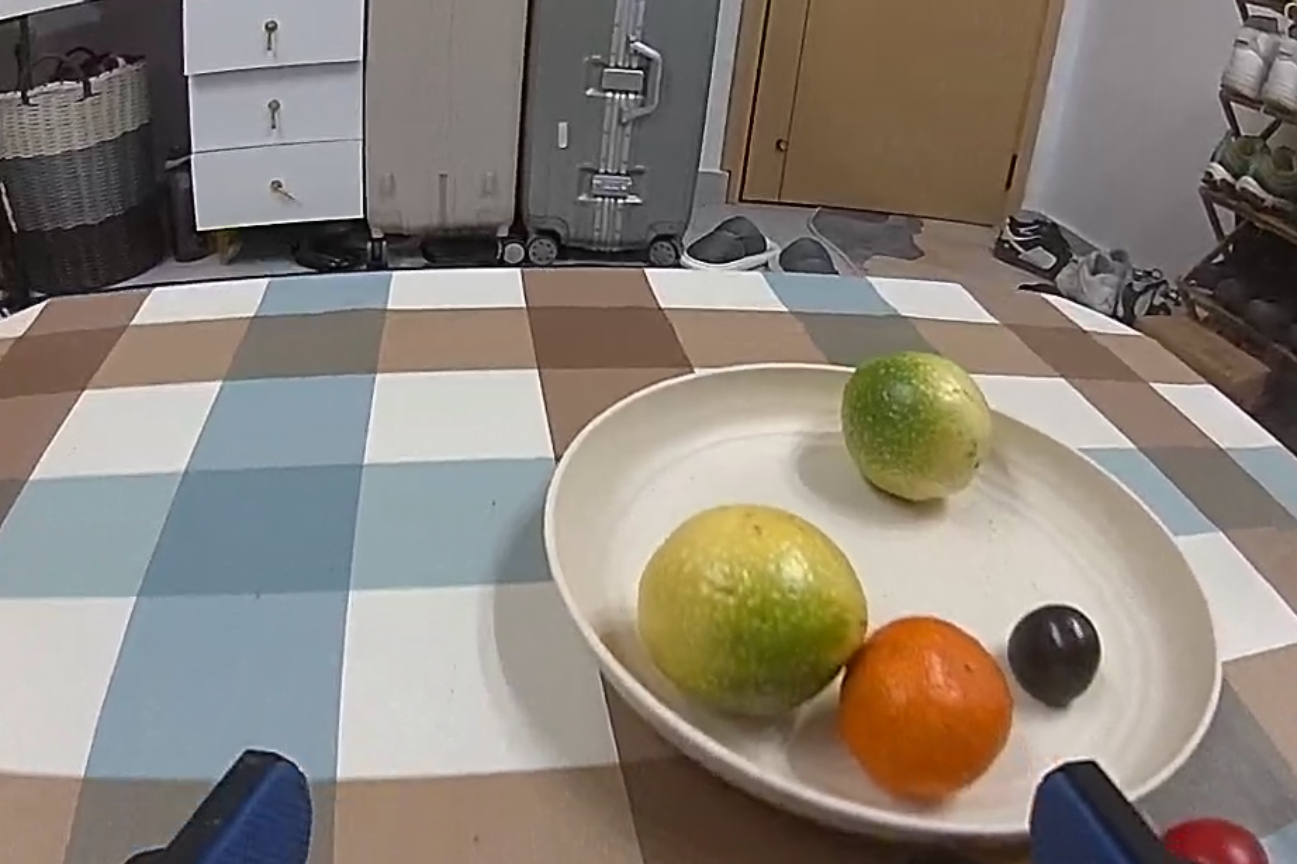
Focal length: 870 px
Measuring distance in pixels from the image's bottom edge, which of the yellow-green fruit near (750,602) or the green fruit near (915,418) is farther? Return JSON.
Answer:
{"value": "the green fruit"}
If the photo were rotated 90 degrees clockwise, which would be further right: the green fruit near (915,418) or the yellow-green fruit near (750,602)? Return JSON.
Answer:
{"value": "the green fruit"}
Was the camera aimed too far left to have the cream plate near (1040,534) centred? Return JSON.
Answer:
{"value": "yes"}
